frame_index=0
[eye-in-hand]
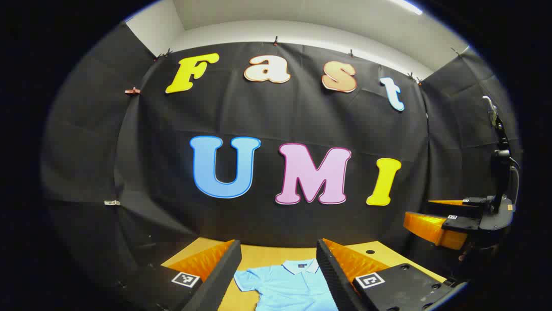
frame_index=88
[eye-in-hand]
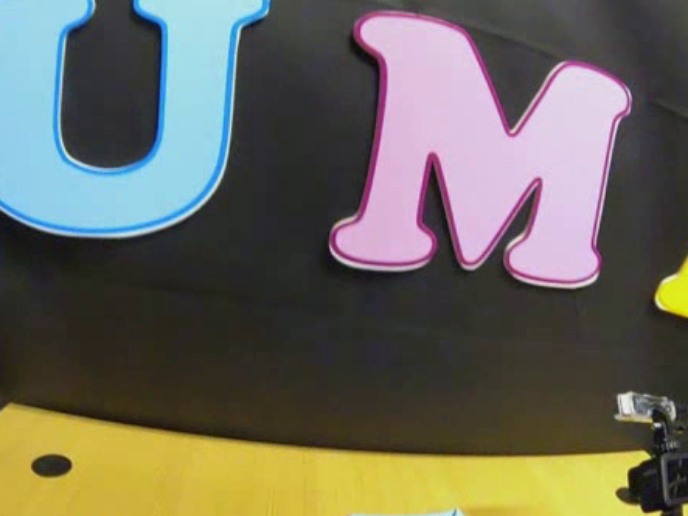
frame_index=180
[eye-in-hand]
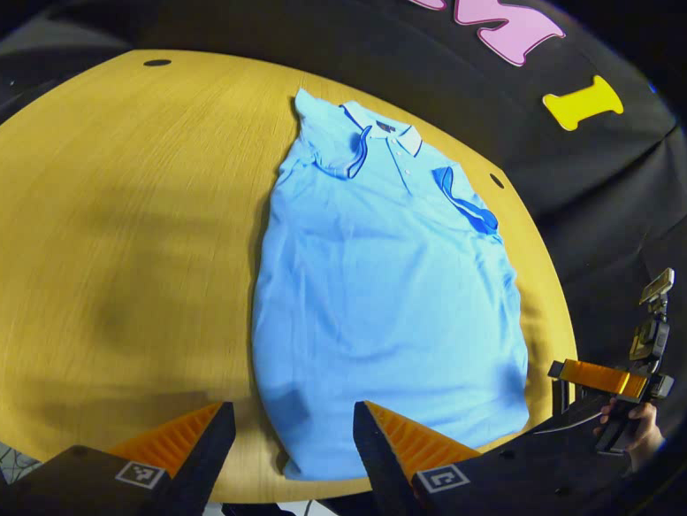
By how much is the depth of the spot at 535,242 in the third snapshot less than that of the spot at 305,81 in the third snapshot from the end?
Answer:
11.9 centimeters
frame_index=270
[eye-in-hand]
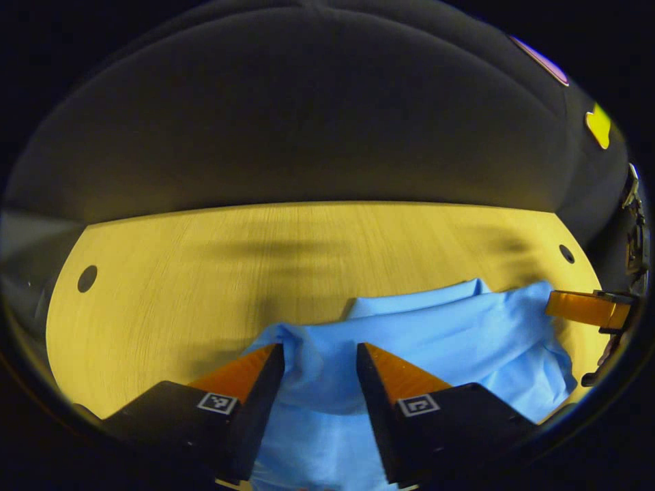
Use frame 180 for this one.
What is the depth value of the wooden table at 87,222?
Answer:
15.3 centimeters
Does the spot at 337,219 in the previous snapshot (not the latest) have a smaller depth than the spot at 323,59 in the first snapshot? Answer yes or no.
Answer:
yes
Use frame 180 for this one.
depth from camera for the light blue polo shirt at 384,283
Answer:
25.3 centimeters
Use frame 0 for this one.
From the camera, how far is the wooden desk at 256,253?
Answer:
62.8 centimeters
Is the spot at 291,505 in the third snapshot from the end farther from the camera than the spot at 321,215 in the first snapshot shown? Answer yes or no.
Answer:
no
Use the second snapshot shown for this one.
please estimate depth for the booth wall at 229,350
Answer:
55.3 centimeters
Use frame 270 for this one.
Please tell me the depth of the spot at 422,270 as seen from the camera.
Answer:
22.1 centimeters
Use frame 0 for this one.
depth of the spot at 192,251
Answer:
56.0 centimeters
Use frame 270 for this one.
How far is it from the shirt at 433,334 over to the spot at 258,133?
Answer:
25.8 centimeters
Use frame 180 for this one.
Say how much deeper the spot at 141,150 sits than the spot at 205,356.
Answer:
5.5 centimeters
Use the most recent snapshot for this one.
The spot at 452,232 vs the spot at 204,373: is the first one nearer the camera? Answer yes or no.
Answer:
no
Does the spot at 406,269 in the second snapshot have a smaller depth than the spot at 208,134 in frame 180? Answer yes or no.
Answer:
no
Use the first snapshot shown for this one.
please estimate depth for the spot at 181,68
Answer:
73.9 centimeters
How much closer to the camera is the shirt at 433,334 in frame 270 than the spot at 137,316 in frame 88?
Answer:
35.5 centimeters
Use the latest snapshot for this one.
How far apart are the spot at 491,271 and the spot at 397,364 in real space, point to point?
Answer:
21.5 centimeters
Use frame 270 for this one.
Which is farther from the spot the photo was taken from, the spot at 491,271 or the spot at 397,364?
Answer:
the spot at 491,271
